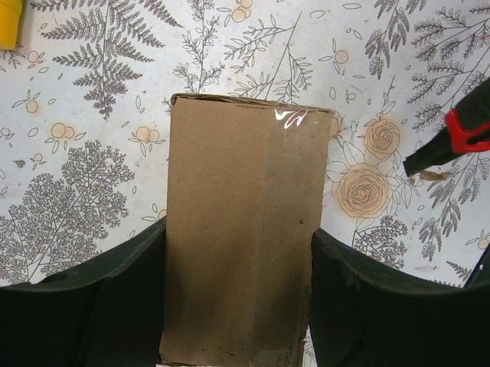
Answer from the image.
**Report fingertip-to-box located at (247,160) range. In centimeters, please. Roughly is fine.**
5

